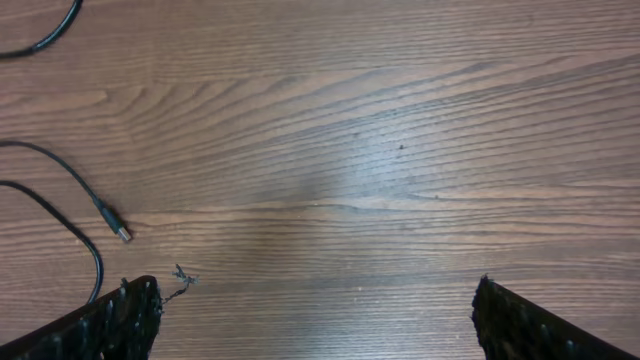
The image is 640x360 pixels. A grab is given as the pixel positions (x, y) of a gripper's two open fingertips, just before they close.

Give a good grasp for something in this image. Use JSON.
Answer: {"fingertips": [[86, 204], [107, 185]]}

